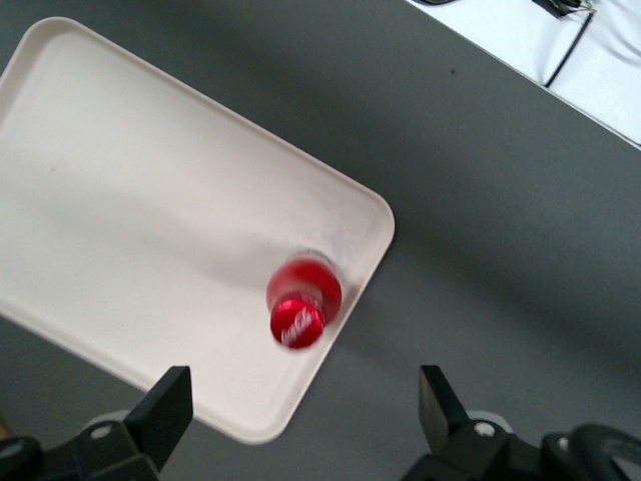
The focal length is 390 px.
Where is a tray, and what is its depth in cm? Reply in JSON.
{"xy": [154, 209], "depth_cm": 36.3}
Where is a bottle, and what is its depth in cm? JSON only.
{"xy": [294, 316], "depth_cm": 19.9}
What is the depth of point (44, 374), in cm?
36.6
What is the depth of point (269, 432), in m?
0.377
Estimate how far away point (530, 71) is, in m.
0.377
